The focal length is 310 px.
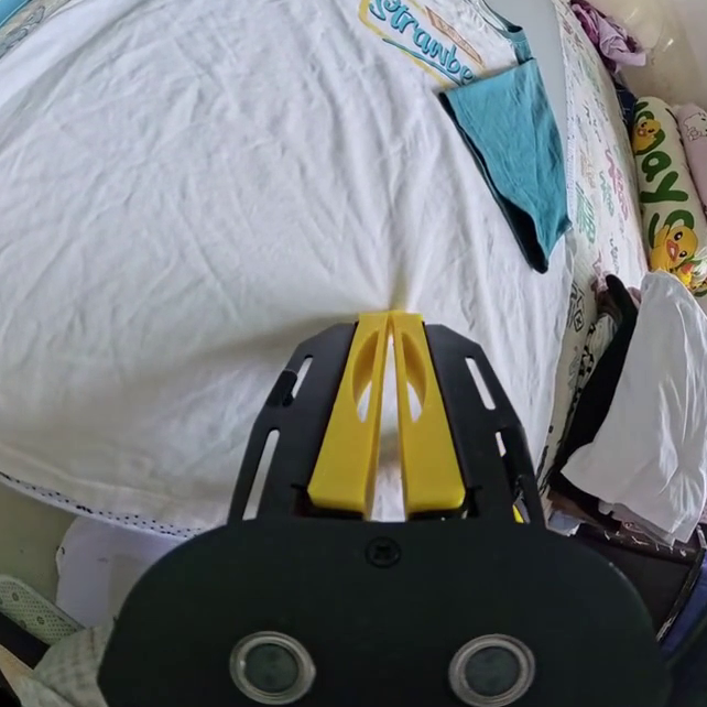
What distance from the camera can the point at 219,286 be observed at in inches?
5.51

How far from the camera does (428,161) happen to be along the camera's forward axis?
0.644 ft

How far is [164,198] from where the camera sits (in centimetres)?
12.1

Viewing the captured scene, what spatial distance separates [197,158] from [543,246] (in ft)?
1.03

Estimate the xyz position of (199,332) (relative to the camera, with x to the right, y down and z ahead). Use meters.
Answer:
(-0.073, -0.008, 0.137)

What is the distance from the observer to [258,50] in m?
0.13

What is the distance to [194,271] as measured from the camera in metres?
0.13

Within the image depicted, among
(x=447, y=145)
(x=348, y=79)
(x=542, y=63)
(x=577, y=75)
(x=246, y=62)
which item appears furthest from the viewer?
(x=577, y=75)

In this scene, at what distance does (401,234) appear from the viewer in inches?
7.45

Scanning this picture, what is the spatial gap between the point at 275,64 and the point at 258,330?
163 mm

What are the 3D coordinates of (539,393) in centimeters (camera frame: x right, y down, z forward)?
(20.1, 4.9, 30.0)

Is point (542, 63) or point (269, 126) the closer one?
point (269, 126)

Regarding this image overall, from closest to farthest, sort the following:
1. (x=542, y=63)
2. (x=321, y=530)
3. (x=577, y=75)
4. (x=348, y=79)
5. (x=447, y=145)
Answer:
(x=321, y=530)
(x=348, y=79)
(x=447, y=145)
(x=542, y=63)
(x=577, y=75)

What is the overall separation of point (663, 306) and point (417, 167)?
440 mm

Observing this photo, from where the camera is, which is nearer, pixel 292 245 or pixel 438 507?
pixel 438 507

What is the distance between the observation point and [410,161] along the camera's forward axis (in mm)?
188

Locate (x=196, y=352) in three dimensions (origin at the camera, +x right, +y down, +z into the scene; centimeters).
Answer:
(-7.4, 0.1, 13.7)

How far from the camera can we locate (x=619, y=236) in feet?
1.72

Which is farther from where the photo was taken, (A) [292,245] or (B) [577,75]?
(B) [577,75]

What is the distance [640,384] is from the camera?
0.31 m

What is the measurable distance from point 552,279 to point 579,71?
88.7 centimetres

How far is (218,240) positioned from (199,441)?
9.7cm

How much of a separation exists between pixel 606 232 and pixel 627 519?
0.55 metres
